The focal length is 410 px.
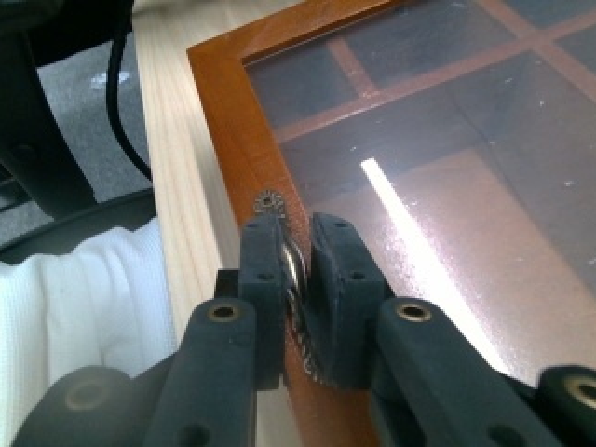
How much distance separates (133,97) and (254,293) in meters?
1.46

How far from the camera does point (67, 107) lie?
150.6 cm

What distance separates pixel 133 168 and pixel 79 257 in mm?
1039

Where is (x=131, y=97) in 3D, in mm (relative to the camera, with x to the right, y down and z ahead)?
(-575, -434, 1344)

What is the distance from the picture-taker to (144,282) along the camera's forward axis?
0.28 metres

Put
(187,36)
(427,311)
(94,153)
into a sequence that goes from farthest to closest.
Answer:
(94,153)
(187,36)
(427,311)

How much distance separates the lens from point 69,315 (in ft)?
0.90

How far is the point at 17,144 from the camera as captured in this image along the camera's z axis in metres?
0.36

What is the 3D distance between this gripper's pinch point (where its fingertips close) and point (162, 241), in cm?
12.2

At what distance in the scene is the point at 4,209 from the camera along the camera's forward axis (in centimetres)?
127.0

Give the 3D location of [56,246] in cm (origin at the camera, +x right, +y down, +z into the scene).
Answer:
(-25.8, 2.5, 40.8)

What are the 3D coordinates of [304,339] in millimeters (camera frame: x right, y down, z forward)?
(1, 26, 93)

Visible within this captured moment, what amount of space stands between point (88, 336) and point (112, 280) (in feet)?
0.14

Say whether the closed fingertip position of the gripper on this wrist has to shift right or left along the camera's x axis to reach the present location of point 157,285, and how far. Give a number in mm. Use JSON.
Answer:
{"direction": "left", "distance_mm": 99}

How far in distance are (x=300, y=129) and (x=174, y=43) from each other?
0.18 metres

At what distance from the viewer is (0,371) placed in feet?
0.74

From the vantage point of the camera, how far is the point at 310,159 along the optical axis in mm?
181

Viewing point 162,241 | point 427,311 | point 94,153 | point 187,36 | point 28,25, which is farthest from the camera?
point 94,153

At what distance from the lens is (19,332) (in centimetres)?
24.7

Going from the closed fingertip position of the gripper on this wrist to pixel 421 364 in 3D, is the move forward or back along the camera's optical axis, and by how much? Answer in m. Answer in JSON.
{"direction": "back", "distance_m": 0.053}

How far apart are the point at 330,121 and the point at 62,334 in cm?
23.1

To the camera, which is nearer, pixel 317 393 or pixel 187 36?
pixel 317 393

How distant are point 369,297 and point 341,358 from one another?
0.01 m

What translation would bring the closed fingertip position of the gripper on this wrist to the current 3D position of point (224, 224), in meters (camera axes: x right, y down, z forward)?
(-0.036, -0.006, 0.097)

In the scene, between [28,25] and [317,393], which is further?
[28,25]

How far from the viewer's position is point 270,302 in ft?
0.25

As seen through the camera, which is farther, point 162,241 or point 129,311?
point 129,311
